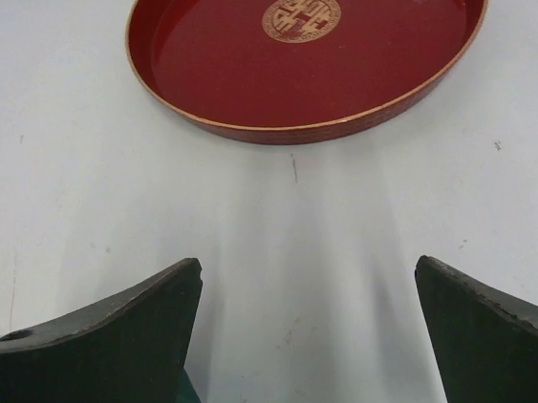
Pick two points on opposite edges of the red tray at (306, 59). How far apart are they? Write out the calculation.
Physical span: about 23.9 cm
Edge pixels: (133, 68), (449, 68)
Span in pixels = 449 - 133 = 316 px
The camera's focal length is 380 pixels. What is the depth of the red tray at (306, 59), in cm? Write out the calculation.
Distance = focal length * physical span / span in pixels = 380 * 23.9 / 316 = 28.7 cm
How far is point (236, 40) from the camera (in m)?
0.335
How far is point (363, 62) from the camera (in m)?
0.303
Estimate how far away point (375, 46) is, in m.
0.311
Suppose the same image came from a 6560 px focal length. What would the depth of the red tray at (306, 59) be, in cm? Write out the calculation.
Distance = focal length * physical span / span in pixels = 6560 * 23.9 / 316 = 496.2 cm
